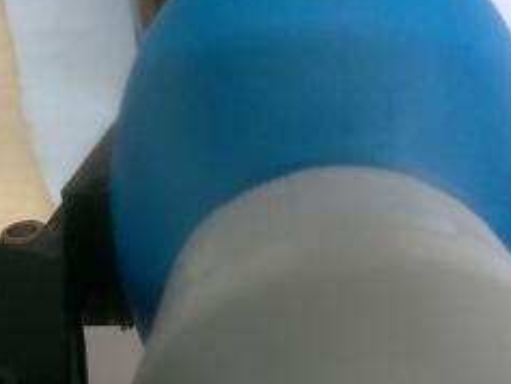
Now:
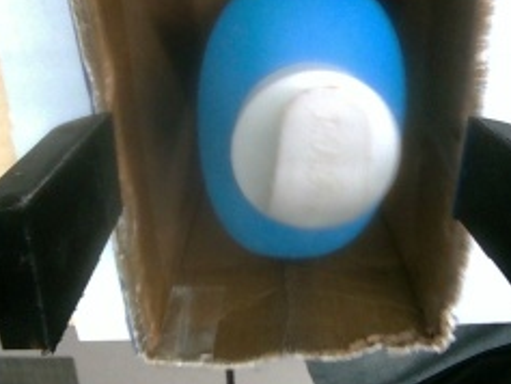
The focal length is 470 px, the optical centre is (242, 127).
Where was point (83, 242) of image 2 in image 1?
on the gripper
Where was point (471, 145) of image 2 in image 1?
on the gripper
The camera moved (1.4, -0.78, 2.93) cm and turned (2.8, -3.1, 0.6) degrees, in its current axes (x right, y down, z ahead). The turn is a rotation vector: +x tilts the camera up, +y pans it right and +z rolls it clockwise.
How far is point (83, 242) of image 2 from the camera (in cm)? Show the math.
Same point in image 1: it moves with the camera, so can't triangulate
Depth ≈ 8.5 cm
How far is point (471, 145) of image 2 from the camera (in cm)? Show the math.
Same point in image 1: it moves with the camera, so can't triangulate
Depth ≈ 9.4 cm
